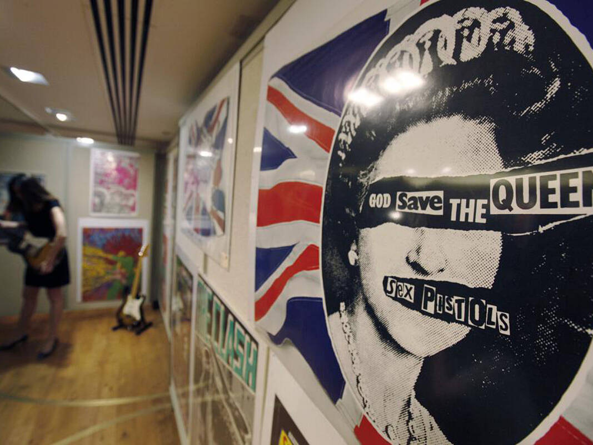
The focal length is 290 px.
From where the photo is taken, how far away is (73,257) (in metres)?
3.83

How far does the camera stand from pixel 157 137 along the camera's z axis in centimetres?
348

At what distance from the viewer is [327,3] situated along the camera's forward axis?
58 cm

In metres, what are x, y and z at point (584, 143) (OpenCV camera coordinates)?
(0.24, -0.06, 0.24)

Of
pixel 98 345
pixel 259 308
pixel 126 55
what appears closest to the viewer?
pixel 259 308

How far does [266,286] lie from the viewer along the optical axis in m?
0.78

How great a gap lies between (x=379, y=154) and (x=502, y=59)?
174 millimetres

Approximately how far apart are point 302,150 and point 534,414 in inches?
21.3

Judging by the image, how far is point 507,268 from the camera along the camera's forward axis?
0.29m

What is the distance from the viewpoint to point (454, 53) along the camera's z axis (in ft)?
1.13

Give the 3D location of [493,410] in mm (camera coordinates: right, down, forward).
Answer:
(199, 189, 292)

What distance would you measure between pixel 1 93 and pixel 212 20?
2.15 m

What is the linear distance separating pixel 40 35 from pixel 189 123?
865 mm

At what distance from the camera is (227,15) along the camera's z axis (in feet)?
3.51

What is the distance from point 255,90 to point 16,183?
3.14 metres

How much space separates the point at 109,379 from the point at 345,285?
3090mm

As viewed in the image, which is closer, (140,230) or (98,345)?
(98,345)

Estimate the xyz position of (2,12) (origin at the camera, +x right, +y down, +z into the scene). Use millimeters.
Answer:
(-1164, -830, 1125)

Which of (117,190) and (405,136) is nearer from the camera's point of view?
(405,136)

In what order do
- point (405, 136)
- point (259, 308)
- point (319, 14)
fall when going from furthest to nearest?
point (259, 308)
point (319, 14)
point (405, 136)

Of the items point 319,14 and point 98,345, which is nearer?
point 319,14

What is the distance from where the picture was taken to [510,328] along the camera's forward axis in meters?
0.28

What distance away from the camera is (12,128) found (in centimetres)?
307
